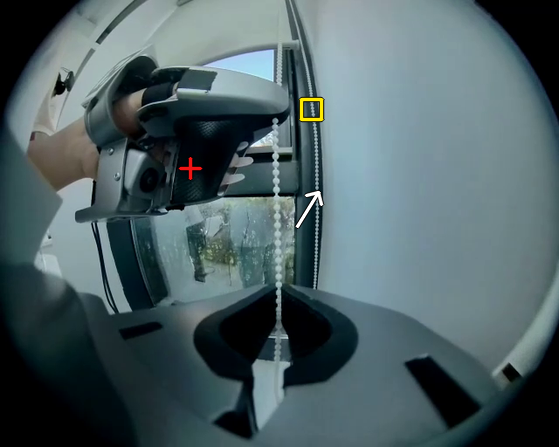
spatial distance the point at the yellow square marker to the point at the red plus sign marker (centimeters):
23
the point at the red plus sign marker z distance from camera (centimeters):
9
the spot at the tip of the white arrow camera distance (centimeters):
21
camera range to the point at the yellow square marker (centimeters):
19
